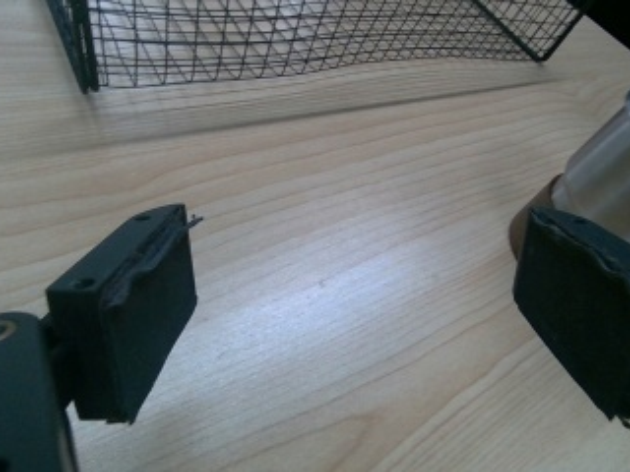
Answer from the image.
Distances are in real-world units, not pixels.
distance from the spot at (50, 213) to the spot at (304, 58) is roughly seventeen centimetres
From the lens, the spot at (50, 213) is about sixteen centimetres away.
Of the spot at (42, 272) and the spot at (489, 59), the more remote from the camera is the spot at (489, 59).
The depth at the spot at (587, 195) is eighteen centimetres.
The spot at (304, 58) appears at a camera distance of twenty-seven centimetres.
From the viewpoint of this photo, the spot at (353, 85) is twenty-seven centimetres away.
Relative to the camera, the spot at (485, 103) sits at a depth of thirty centimetres.
